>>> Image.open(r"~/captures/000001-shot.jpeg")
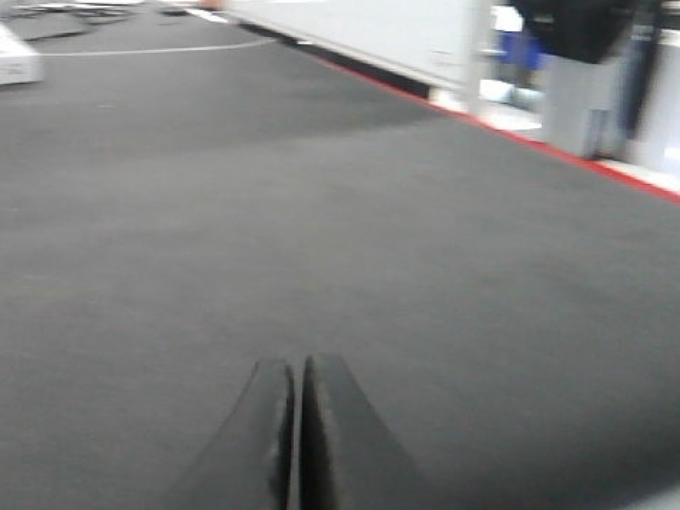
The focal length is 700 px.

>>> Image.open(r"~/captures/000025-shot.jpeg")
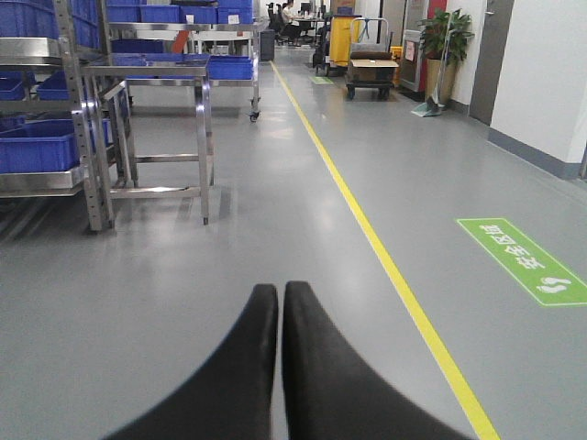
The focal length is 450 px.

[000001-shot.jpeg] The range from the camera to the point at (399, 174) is 770 millimetres.
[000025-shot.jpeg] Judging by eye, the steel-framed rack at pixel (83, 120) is 1978 millimetres from the camera.
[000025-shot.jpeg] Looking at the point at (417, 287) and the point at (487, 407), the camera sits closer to the point at (487, 407).
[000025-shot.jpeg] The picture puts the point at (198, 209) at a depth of 2479 millimetres.
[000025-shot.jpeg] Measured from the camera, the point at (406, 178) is 2999 millimetres away.
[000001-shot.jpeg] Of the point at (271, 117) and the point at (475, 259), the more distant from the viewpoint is the point at (271, 117).
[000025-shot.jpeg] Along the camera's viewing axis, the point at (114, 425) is 1189 millimetres out.
